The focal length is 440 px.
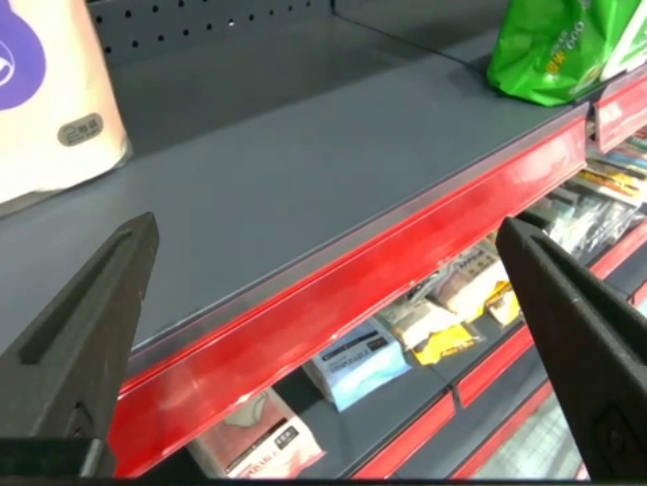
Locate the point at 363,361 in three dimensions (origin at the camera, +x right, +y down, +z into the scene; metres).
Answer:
(0.053, 0.163, 0.615)

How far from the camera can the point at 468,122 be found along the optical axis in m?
0.331

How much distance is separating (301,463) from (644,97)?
511mm

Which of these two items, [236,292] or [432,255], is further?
[432,255]

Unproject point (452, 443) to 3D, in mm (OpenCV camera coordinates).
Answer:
(273, 430, 967)

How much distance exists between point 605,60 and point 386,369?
0.442m

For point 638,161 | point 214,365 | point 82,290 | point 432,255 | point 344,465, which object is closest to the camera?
point 82,290

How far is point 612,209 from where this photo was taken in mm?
910

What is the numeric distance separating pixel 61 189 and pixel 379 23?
0.386m

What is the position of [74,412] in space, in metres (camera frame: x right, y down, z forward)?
(-0.044, 0.030, 0.076)

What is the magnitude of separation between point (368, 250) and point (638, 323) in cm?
15.8

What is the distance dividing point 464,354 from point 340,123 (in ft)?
1.595

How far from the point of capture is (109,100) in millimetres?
261

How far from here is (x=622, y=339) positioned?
9.1cm

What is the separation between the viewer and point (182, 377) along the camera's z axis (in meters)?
0.189

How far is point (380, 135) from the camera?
1.032 ft

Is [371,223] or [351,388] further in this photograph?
[351,388]

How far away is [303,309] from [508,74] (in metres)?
0.261

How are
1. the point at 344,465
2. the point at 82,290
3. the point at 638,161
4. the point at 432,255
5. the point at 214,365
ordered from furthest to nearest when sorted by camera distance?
the point at 638,161 > the point at 344,465 > the point at 432,255 > the point at 214,365 > the point at 82,290

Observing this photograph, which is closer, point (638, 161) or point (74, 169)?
point (74, 169)

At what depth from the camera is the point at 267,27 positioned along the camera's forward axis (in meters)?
0.484

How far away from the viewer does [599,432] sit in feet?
0.293

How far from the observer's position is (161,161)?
0.948 ft
